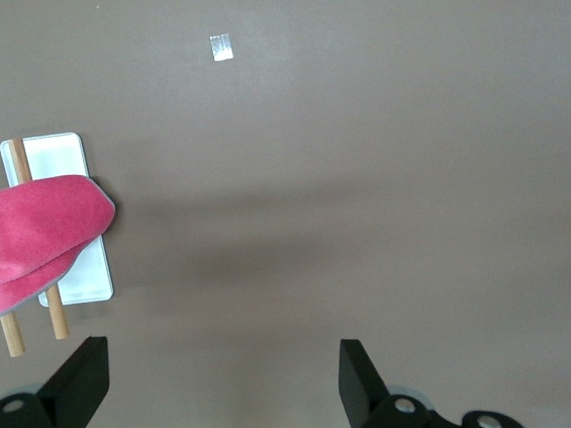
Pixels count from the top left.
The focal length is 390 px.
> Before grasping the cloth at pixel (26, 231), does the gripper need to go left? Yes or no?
Yes
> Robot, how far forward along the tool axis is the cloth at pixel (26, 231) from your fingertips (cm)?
25.6 cm
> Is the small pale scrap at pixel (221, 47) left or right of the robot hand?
Left
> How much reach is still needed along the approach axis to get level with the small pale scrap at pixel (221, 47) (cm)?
35.6 cm
